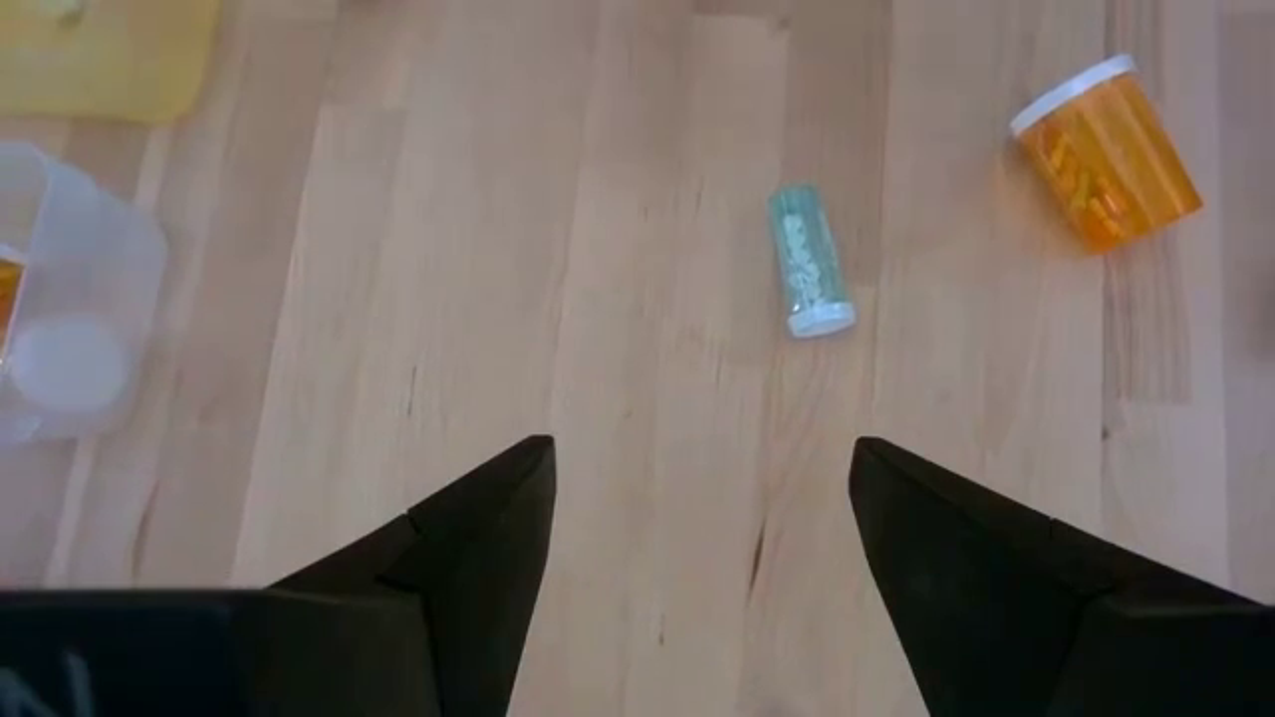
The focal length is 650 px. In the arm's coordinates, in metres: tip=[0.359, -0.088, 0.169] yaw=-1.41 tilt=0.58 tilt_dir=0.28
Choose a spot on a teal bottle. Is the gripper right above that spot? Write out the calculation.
Teal bottle: at (809, 259)
Going straight down, the gripper lands at: (700, 499)
Offset right in the picture ≈ 0.050 m
Offset up in the picture ≈ 0.100 m
Picture right, in the arm's axes = (cos(yaw), sin(yaw)) = (cos(-1.41), sin(-1.41)) = (0.160, -0.987)
Picture up, in the arm's axes = (-sin(yaw), cos(yaw)) = (0.987, 0.160)
Move = offset right × picture right + offset up × picture up = 0.050 × (0.160, -0.987) + 0.100 × (0.987, 0.160) = (0.107, -0.033) m
New position = tip + move = (0.359, -0.088) + (0.107, -0.033) = (0.466, -0.121) m
Distance to move = √(0.107² + (-0.033)²) = 0.112 m
Lined up (within 0.02 m)? 0.112 ≥ 0.02, so no
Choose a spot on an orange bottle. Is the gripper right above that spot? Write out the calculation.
Orange bottle: at (1106, 152)
Going straight down, the gripper lands at: (700, 499)
Offset right in the picture ≈ 0.163 m
Offset up in the picture ≈ 0.132 m
Picture right, in the arm's axes = (cos(yaw), sin(yaw)) = (cos(-1.41), sin(-1.41)) = (0.160, -0.987)
Picture up, in the arm's axes = (-sin(yaw), cos(yaw)) = (0.987, 0.160)
Move = offset right × picture right + offset up × picture up = 0.163 × (0.160, -0.987) + 0.132 × (0.987, 0.160) = (0.156, -0.140) m
New position = tip + move = (0.359, -0.088) + (0.156, -0.140) = (0.515, -0.228) m
Distance to move = √(0.156² + (-0.140)²) = 0.210 m
Lined up (within 0.02 m)? 0.210 ≥ 0.02, so no
